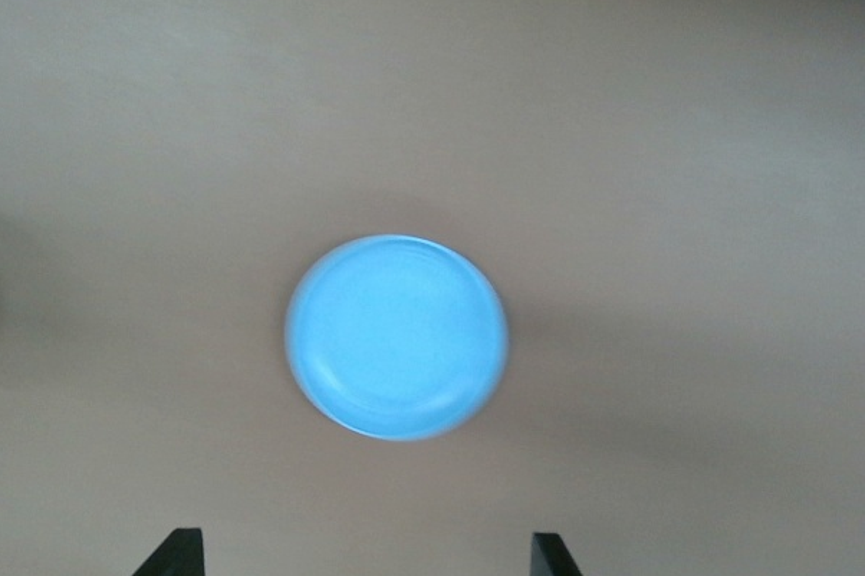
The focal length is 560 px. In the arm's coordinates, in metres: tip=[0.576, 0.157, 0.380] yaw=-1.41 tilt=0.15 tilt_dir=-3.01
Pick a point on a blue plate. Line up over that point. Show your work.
Blue plate: pixel (397, 333)
Where the gripper would land: (394, 298)
Offset right in the picture ≈ 0.001 m
Offset up in the picture ≈ -0.036 m
Picture right, in the arm's axes = (cos(yaw), sin(yaw)) = (cos(-1.41), sin(-1.41)) = (0.160, -0.987)
Picture up, in the arm's axes = (-sin(yaw), cos(yaw)) = (0.987, 0.160)
Move = offset right * picture right + offset up * picture up = 0.001 * (0.160, -0.987) + (-0.036) * (0.987, 0.160) = (-0.035, -0.007) m
Goal = tip + move = (0.576, 0.157) + (-0.035, -0.007) = (0.541, 0.150) m
Length of the move = sqrt((-0.035)^2 + (-0.007)^2) = 0.036 m
Lined up to begin with (within 0.02 m)? 0.036 >= 0.02, so no
